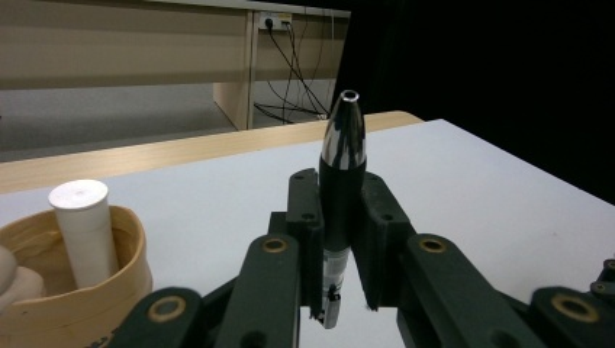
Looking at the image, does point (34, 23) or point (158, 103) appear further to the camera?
point (158, 103)

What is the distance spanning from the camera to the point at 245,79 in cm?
163.5

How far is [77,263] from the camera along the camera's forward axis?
0.179 m

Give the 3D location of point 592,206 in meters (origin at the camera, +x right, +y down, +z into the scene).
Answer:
(0.386, 0.044, 0.423)

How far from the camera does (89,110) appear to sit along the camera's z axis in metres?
1.823

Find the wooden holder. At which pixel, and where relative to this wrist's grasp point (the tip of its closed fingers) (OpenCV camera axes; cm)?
(79, 305), offset (-11.6, 5.4, 3.3)

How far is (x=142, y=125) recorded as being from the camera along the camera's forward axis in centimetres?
176.8

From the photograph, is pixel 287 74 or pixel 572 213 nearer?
pixel 572 213

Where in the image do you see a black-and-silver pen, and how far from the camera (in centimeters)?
(343, 164), 8.4 centimeters

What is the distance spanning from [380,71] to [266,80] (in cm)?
63.6

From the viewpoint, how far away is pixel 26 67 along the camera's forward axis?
1.200m

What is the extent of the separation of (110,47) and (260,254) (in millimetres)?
1559

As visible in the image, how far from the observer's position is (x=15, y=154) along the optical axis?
1.397 meters

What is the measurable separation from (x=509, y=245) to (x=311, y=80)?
5.254 ft

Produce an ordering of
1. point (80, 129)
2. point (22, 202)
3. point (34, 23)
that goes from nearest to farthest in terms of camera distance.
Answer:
point (22, 202) → point (34, 23) → point (80, 129)

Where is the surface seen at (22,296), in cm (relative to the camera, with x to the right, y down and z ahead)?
(-12.5, 5.4, 13.7)

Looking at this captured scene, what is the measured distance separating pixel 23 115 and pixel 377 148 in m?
2.044

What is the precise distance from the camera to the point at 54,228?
0.599ft

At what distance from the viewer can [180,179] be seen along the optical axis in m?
0.350
